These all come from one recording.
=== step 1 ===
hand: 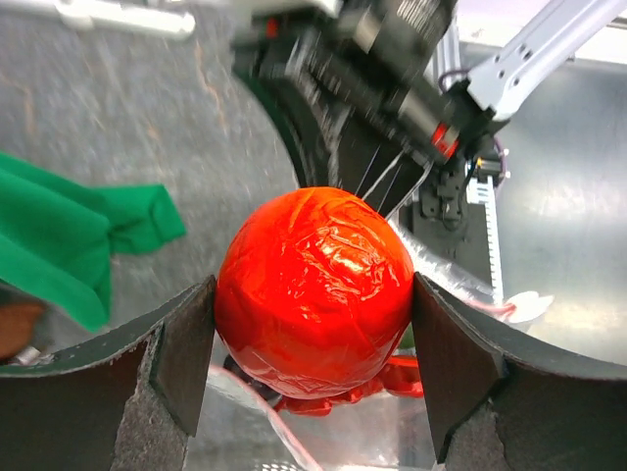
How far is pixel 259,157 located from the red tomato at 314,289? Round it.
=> About 0.47 meters, straight-line.
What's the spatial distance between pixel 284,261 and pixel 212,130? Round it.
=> About 0.50 meters, straight-line.
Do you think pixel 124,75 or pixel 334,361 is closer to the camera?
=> That's pixel 334,361.
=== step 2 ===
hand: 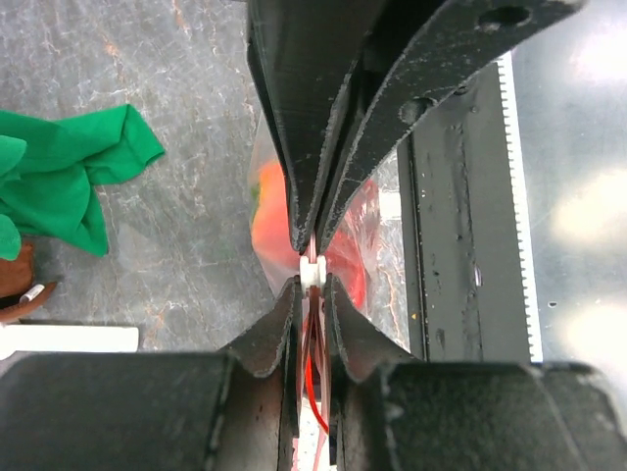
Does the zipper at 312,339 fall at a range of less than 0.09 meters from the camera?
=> no
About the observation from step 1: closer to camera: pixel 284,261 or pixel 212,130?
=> pixel 284,261
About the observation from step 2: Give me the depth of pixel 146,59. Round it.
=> Depth: 0.50 meters.
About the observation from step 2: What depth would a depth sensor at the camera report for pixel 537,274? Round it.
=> About 0.44 meters from the camera.
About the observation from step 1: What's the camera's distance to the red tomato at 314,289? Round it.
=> Close to 0.12 meters.
